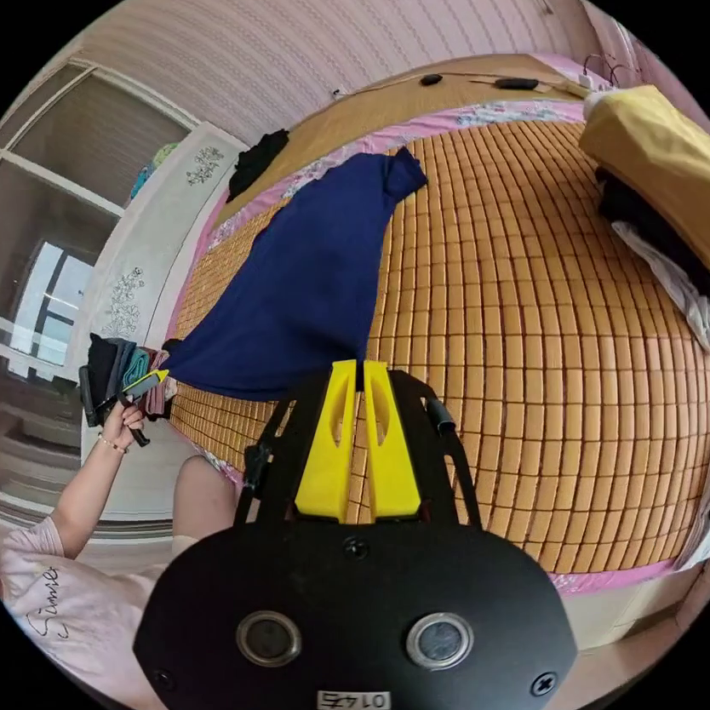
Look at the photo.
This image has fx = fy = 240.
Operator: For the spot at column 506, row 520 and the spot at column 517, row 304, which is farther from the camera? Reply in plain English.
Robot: The spot at column 517, row 304 is the farther one.
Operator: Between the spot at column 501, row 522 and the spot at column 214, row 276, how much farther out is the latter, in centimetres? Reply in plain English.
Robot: 52.1 centimeters more distance.
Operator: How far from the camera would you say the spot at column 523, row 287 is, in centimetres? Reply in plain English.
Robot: 20.7 centimeters or so.
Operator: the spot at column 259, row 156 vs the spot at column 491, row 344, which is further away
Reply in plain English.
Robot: The spot at column 259, row 156, it's more distant.
